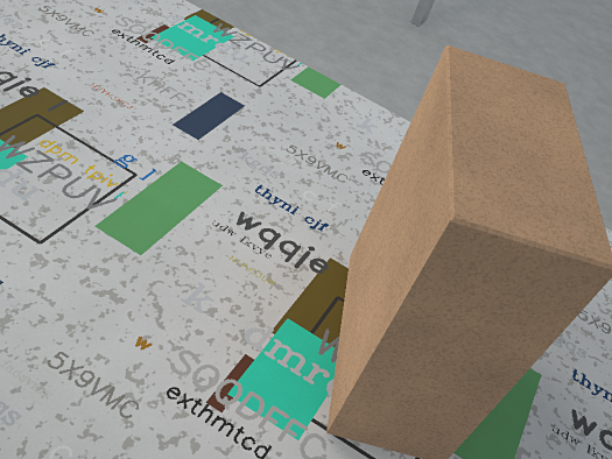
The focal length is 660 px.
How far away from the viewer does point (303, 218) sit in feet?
0.919

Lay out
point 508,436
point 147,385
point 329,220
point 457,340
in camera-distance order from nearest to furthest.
point 457,340 < point 147,385 < point 508,436 < point 329,220

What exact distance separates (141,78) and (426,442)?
0.708ft

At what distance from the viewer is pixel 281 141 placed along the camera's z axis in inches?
12.35

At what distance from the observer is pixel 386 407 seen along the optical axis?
19.5cm

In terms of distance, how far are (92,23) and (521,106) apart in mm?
242

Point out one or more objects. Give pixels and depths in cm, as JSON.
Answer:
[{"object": "box", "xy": [466, 259], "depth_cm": 15.0}]

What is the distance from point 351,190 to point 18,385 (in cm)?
16.3

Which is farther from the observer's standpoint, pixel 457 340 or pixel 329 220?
pixel 329 220

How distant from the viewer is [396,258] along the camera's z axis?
184 millimetres

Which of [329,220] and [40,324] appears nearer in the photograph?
[40,324]

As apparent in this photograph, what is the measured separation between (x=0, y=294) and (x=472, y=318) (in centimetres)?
15.2

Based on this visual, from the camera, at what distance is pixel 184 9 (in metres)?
0.376

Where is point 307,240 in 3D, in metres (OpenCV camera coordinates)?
(0.001, 0.005, 0.271)

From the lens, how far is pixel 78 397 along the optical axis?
19.8 centimetres

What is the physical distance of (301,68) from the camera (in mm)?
365

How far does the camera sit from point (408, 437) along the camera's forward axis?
20.5 cm

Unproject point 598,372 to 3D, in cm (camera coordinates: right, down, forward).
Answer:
(11.8, 5.7, 26.1)
